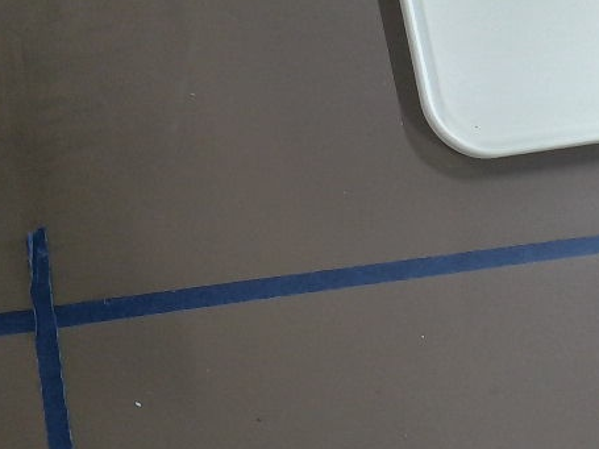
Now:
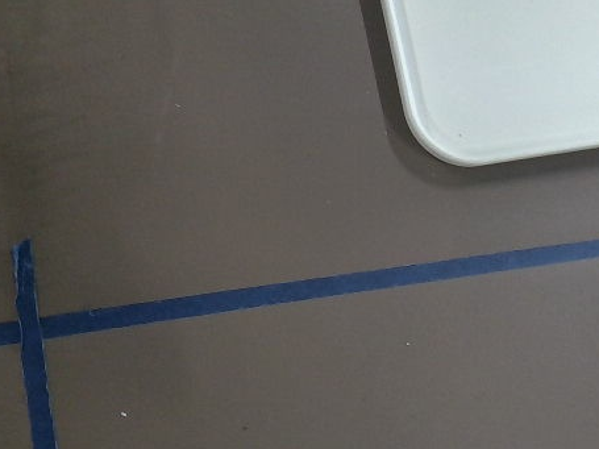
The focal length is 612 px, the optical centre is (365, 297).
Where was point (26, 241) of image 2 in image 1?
[41, 229]
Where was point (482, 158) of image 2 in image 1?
[499, 150]
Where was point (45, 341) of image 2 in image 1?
[59, 330]
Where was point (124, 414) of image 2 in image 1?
[138, 404]
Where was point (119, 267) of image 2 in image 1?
[133, 257]
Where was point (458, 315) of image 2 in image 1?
[473, 308]
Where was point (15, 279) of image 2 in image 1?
[29, 268]
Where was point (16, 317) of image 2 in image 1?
[30, 306]
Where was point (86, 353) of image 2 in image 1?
[100, 342]
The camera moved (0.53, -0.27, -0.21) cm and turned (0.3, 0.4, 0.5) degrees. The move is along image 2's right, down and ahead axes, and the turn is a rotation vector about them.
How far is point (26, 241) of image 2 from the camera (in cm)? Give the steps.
Match in image 1: (41, 229)
Lens distortion: small
Without the rotation = (41, 229) rotated by (-0.3, -0.4, -0.5) degrees = (35, 235)
Disparity in x = 35 - 26 = 9 px, too small to triangulate
Estimated depth: about 27.4 cm
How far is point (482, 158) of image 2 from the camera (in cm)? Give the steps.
Match in image 1: (499, 150)
Lens distortion: small
Without the rotation = (499, 150) rotated by (-0.3, -0.4, -0.5) degrees = (493, 152)
Disparity in x = 493 - 482 = 11 px
Pixels from centre = 493 - 365 = 128 px
Depth = (focal length * move right - pixels from centre * move ahead) / disparity = (612 * 0.53 - 128 * (-0.21)) / 11 = (324.36 - (-26.88)) / 11 = 351.24 / 11 = 31.9 cm
